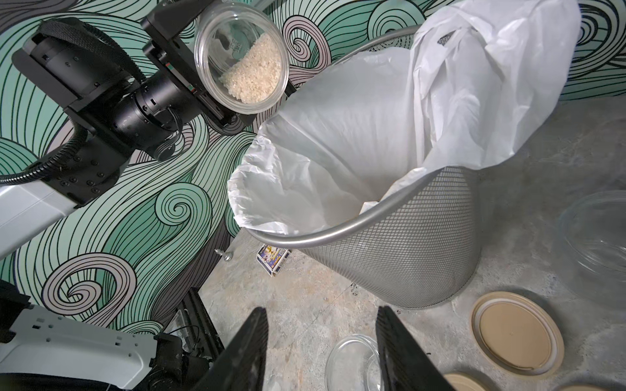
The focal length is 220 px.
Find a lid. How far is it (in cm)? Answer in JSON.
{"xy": [516, 333], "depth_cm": 26.4}
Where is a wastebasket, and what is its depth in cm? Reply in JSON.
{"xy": [407, 249], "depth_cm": 18.7}
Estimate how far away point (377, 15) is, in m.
0.48
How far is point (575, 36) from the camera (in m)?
0.12
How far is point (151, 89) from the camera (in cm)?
24.1
